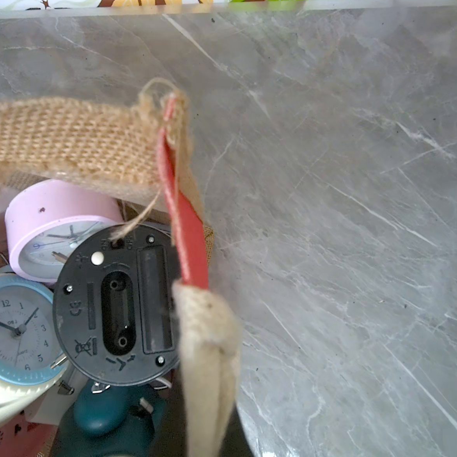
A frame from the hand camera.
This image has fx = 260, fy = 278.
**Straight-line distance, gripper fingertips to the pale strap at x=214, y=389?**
1.9 cm

